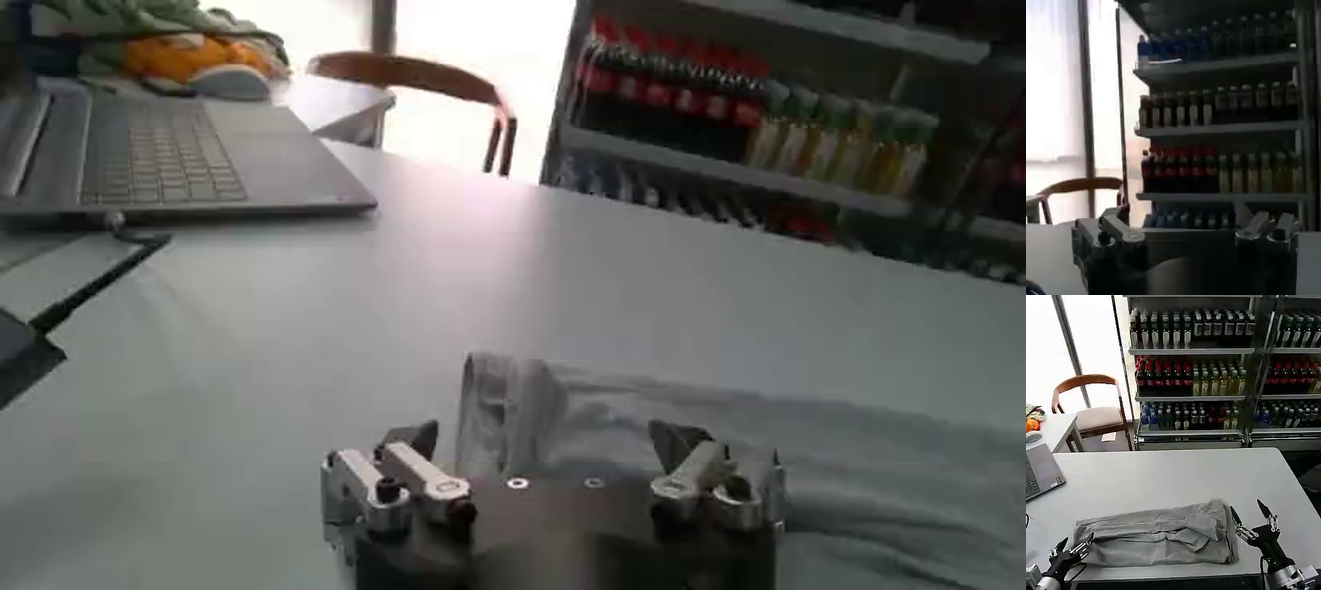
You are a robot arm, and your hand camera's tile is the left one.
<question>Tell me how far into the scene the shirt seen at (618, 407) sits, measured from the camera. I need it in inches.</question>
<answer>11.6 in.</answer>
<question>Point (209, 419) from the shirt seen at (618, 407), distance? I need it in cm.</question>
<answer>20.3 cm.</answer>
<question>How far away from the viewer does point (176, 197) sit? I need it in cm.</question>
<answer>38.8 cm.</answer>
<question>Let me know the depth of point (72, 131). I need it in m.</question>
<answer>0.474 m.</answer>
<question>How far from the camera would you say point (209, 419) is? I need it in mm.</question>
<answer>235 mm.</answer>
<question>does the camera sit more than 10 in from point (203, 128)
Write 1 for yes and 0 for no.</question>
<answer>1</answer>
